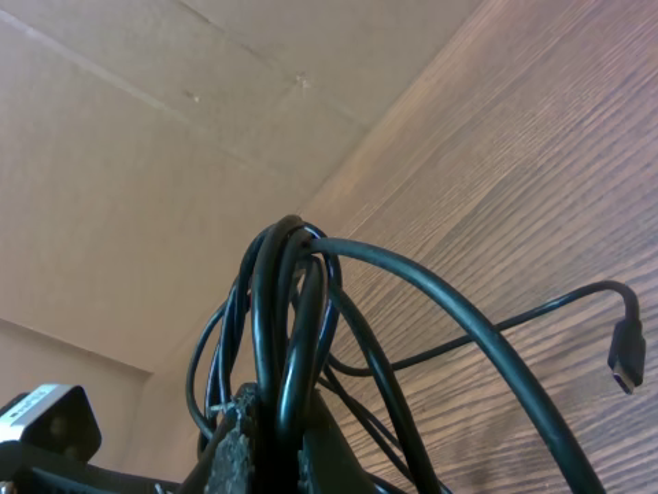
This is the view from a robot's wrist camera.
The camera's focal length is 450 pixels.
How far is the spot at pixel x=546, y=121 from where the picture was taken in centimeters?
36.3 centimeters
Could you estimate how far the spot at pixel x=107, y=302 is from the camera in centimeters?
87.0 centimeters
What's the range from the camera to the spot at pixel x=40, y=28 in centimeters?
51.0 centimeters
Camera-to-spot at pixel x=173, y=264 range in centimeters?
79.7 centimeters
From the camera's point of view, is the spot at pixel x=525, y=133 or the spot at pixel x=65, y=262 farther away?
The spot at pixel x=65, y=262
